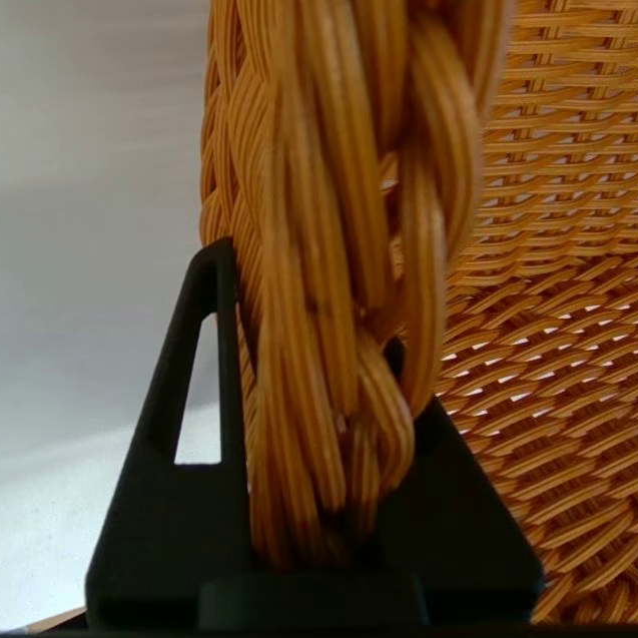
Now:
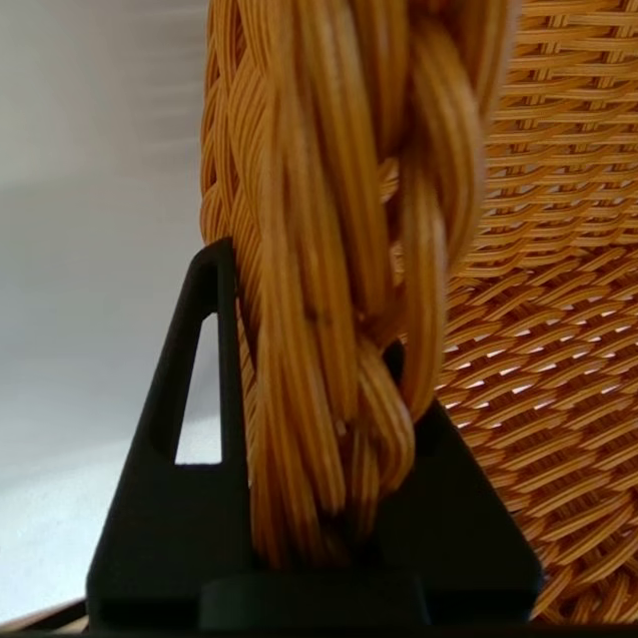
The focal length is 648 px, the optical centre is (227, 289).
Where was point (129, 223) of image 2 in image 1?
[117, 261]
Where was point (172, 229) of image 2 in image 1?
[155, 266]
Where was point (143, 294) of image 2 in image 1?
[129, 324]
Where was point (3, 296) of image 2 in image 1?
[4, 326]
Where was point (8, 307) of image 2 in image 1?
[8, 336]
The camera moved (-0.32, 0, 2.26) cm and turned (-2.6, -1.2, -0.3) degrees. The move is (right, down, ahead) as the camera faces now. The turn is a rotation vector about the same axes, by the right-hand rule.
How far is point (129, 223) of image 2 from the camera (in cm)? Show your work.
Match in image 1: (117, 261)
Lens distortion: small
Corrected for the turn = (117, 261) rotated by (2.6, 1.2, 0.3) degrees = (131, 231)
Shift in y = 231 - 223 = 8 px, too small to triangulate
Depth by eye: about 17.1 cm
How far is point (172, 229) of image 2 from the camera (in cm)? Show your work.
Match in image 1: (155, 266)
Lens distortion: small
Corrected for the turn = (155, 266) rotated by (2.6, 1.2, 0.3) degrees = (169, 236)
Shift in y = 236 - 229 = 7 px, too small to triangulate
Depth by eye: about 17.6 cm
